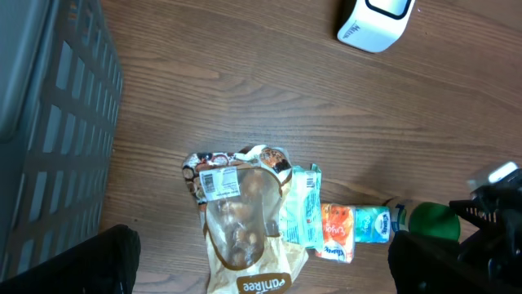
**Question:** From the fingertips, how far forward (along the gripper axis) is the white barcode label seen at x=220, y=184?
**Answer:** 21.1 cm

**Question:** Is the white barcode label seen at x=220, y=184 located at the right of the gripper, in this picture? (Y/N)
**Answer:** N

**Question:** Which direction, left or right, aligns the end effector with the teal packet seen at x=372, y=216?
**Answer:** Right

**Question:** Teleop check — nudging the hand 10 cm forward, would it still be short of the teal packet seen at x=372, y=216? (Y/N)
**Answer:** Y

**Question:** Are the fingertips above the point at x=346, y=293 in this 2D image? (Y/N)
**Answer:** Y

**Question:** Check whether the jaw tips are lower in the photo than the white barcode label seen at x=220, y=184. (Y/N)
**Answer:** Y

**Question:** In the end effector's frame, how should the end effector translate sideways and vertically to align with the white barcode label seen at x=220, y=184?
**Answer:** 5.2 cm to the left / 11.8 cm down

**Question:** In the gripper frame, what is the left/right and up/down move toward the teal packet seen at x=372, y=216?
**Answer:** 16.7 cm to the right / 19.6 cm down

